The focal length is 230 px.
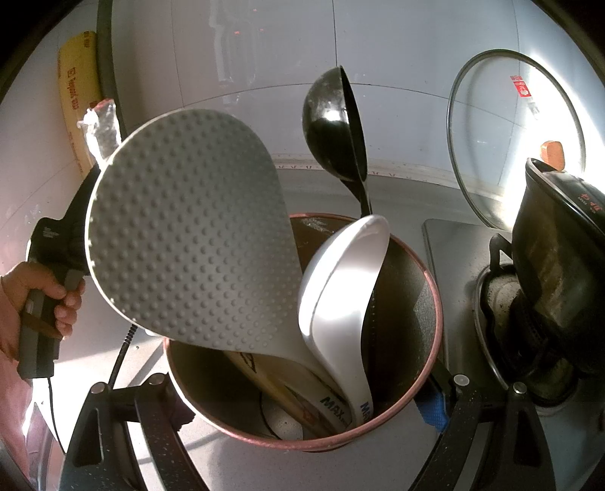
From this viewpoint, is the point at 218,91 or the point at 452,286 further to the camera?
the point at 218,91

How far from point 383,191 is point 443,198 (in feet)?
0.356

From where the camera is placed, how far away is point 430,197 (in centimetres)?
35.2

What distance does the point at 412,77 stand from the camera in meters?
0.237

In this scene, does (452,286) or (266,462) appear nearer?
(266,462)

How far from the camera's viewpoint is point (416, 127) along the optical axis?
29.6 centimetres

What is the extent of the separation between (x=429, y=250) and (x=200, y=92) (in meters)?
0.493

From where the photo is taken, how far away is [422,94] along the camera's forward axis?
0.253 metres

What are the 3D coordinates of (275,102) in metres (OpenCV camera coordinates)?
(-0.054, -0.279, 0.330)

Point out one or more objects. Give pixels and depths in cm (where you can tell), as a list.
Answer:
- white ladle (340, 286)
- big grey bumpy rice paddle (188, 241)
- stove (453, 246): 27.7 cm
- black ladle (333, 125)
- round red-rimmed pot (431, 302)
- glass lid (518, 125)

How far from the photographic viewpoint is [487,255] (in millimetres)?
255

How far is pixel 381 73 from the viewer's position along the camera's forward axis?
9.79 inches

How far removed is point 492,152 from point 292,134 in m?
0.356

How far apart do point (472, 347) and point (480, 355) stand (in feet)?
0.041

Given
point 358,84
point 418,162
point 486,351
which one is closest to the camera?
point 486,351

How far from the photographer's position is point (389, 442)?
13.5cm

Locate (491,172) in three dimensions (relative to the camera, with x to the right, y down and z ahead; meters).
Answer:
(0.323, -0.161, 0.290)

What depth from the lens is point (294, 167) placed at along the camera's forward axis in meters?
0.397
